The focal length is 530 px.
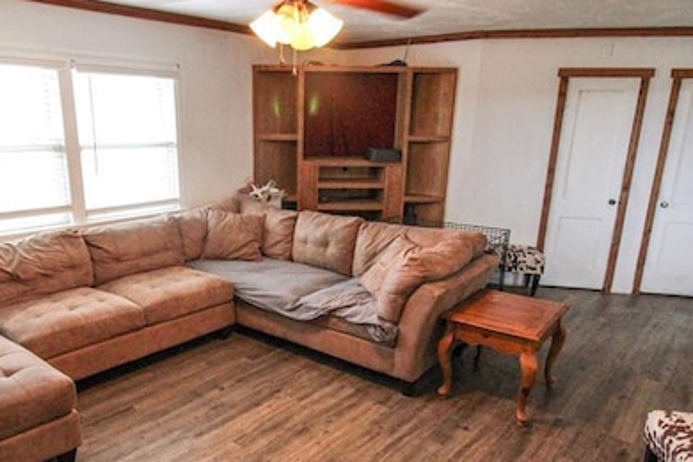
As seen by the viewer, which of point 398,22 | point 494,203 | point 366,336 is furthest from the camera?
point 494,203

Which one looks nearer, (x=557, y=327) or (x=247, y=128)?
(x=557, y=327)

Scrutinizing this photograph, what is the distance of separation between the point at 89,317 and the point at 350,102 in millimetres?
3600

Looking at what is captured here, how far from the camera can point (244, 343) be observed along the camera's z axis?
3870 mm

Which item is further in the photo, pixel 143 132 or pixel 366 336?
pixel 143 132

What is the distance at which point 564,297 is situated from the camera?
5367mm

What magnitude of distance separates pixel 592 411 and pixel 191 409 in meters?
2.36

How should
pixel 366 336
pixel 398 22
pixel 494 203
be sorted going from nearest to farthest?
pixel 366 336, pixel 398 22, pixel 494 203

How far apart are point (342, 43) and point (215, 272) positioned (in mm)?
3229

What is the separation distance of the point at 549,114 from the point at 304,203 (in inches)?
98.7

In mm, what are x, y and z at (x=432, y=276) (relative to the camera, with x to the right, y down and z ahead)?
(496, 279, 3194)

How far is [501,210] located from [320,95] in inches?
87.2

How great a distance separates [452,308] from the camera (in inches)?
131

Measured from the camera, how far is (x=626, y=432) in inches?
118

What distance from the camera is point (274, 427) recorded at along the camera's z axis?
9.14 ft

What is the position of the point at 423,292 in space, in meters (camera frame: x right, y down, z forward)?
(0.44, 0.37, 3.13)

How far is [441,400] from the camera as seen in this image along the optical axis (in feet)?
10.5

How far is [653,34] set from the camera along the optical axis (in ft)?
16.8

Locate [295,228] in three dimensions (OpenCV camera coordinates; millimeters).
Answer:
(-446, -12, 4503)

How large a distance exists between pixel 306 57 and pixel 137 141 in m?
2.32

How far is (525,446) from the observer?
2.78m

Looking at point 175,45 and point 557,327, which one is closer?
point 557,327

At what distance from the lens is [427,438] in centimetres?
280
